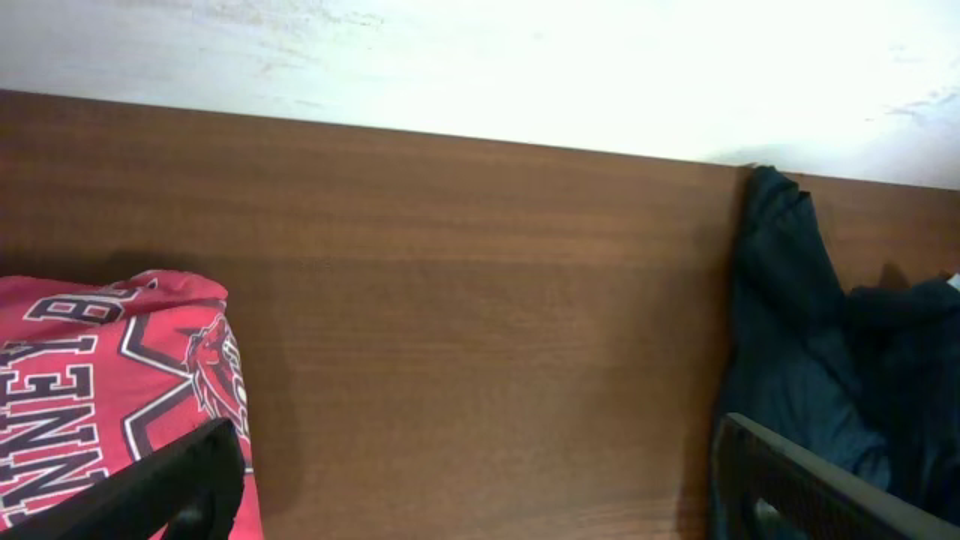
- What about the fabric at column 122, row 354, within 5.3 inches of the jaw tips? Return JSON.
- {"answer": false}
